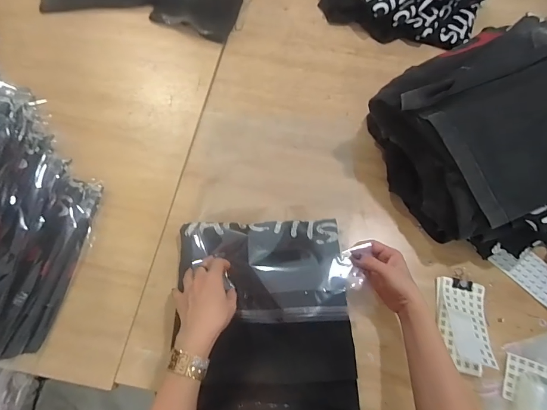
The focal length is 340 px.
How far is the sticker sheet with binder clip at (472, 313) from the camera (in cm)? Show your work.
Edges: (456, 278), (474, 376)
True span: about 15.8 cm
Apparent span = sqrt((474 - 456)^2 + (376 - 278)^2) = 100 px
Distance = focal length * true span / apparent span = 340 * 15.8 / 100 = 53.7 cm
